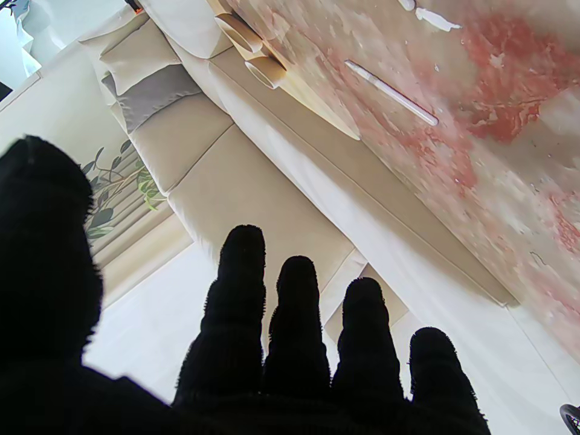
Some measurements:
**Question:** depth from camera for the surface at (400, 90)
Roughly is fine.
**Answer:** It's roughly 0.36 meters from the lens.

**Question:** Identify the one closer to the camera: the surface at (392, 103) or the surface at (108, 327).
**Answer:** The surface at (392, 103) is nearer the lens.

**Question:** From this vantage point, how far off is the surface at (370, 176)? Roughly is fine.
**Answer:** It's 0.60 meters away.

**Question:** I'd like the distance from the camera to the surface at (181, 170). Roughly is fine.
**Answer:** I'd estimate 0.70 meters.

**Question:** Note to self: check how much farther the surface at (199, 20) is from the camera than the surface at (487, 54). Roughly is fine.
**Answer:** Around 0.66 meters deeper.

